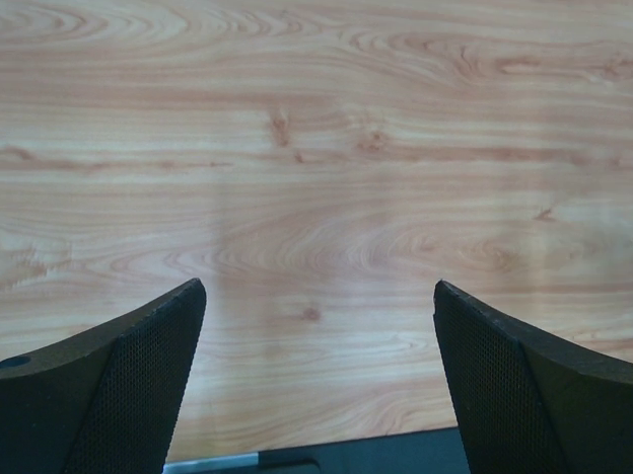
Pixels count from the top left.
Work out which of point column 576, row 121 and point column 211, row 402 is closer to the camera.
point column 211, row 402
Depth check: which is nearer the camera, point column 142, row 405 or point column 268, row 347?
point column 142, row 405
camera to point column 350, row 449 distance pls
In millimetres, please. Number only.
352
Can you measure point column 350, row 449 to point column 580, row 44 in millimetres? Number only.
484
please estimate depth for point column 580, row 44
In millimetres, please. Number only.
425
